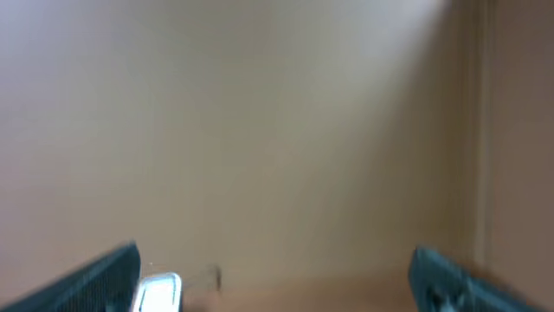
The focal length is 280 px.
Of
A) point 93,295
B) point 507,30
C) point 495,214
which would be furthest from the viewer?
point 495,214

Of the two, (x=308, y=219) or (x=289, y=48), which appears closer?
(x=289, y=48)

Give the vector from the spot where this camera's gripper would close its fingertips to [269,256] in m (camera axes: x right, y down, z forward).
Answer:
(-0.012, 0.221, 0.618)

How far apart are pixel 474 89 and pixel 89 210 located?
3.234 ft

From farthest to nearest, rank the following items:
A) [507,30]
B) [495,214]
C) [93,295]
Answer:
[495,214] > [507,30] > [93,295]

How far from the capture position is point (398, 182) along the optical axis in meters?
0.70

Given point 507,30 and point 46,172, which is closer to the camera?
point 507,30

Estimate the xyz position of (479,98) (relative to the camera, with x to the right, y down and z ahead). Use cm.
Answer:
(50.0, -13.8, 67.6)

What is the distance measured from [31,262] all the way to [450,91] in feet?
3.66

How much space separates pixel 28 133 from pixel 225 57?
0.50 meters

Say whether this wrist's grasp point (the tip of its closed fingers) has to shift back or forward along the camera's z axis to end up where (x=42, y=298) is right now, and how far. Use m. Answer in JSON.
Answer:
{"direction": "back", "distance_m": 0.035}

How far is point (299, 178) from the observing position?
0.69 metres

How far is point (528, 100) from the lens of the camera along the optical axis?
578 millimetres

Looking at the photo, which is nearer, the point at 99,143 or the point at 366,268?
the point at 99,143

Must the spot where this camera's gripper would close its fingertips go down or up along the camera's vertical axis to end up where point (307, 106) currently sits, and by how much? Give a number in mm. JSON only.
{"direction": "up", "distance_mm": 151}

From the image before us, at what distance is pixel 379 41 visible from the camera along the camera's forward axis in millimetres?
654

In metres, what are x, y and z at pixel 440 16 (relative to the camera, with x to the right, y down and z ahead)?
(0.389, -0.326, 0.652)

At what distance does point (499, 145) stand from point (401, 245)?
13.03 inches

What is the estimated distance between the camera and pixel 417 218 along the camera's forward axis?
2.335 ft

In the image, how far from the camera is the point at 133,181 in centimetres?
67.8

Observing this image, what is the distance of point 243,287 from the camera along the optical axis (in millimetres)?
719

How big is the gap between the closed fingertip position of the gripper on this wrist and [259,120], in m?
0.58

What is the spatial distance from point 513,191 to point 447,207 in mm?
139

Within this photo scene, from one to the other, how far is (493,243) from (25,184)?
1.14 m

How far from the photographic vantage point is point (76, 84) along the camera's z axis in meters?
0.64

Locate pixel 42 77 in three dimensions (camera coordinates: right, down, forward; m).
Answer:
(-0.533, -0.178, 0.640)

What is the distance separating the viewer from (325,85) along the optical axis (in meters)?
0.66
